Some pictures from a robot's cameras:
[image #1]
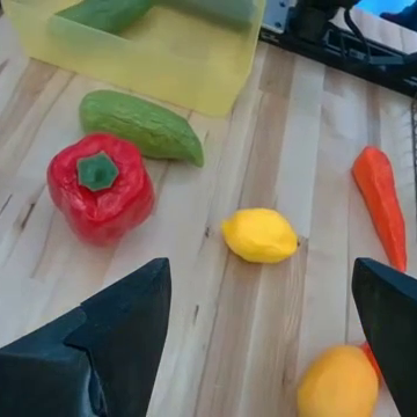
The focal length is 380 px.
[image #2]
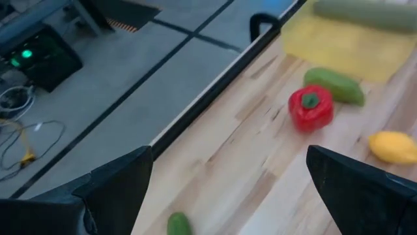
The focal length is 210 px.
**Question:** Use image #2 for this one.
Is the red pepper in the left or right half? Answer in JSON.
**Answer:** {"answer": "right"}

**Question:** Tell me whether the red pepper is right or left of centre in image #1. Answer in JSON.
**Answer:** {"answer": "left"}

